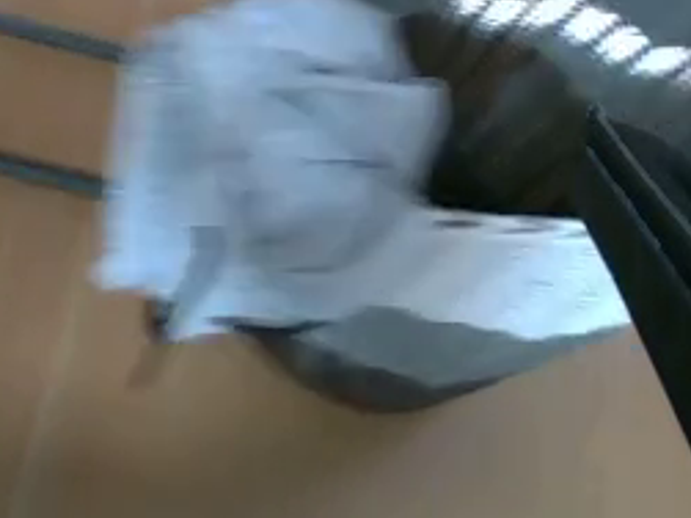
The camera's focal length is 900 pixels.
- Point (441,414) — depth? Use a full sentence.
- The estimated depth of point (441,414) from the camera is 864 millimetres.
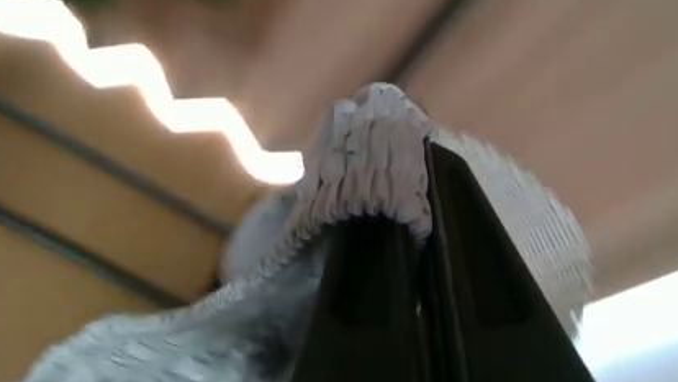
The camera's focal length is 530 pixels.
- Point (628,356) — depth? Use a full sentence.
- The estimated depth of point (628,356) from the camera is 987 millimetres.
